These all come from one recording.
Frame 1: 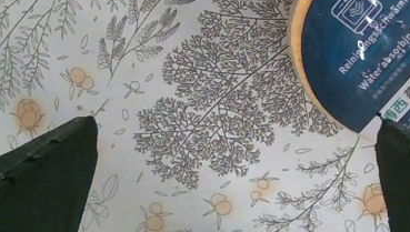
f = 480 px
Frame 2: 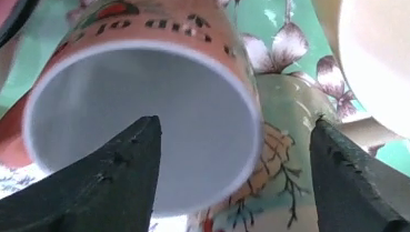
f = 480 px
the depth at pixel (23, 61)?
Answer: Looking through the camera, pixel (23, 61) is about 9.0 in away.
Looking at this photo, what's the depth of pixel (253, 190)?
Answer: Pixel (253, 190) lies at roughly 6.1 in from the camera.
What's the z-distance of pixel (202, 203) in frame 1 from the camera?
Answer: From the lens, pixel (202, 203) in frame 1 is about 12.1 in away.
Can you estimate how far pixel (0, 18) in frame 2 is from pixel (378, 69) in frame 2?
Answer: Pixel (378, 69) in frame 2 and pixel (0, 18) in frame 2 are 3.9 in apart.
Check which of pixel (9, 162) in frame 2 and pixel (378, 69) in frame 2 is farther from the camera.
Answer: Of pixel (9, 162) in frame 2 and pixel (378, 69) in frame 2, the camera is farther from pixel (9, 162) in frame 2.
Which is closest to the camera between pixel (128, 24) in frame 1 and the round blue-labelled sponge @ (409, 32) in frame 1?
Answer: Of pixel (128, 24) in frame 1 and the round blue-labelled sponge @ (409, 32) in frame 1, the shallower in depth is the round blue-labelled sponge @ (409, 32) in frame 1.
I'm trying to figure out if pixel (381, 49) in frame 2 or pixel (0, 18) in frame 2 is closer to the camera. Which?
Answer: Looking at pixel (381, 49) in frame 2 and pixel (0, 18) in frame 2, what sits nearer the lens is pixel (0, 18) in frame 2.
